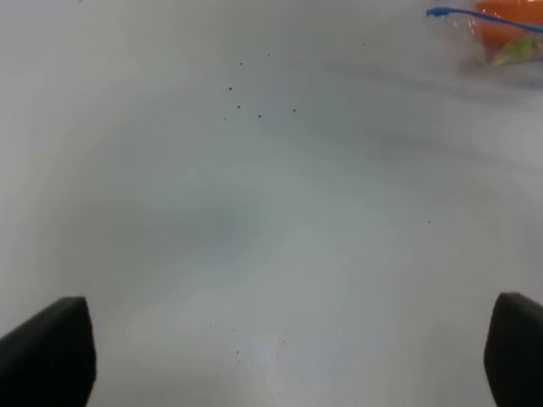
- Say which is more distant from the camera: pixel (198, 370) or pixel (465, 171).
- I think pixel (465, 171).
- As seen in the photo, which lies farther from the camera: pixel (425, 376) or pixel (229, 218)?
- Pixel (229, 218) is further.
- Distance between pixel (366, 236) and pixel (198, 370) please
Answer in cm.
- They're about 17.3 centimetres apart.
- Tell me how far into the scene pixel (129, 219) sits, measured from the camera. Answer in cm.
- Approximately 44.5 centimetres.
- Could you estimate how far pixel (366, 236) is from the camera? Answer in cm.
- Pixel (366, 236) sits about 43.6 centimetres away.
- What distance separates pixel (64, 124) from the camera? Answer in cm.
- Its depth is about 47.8 centimetres.
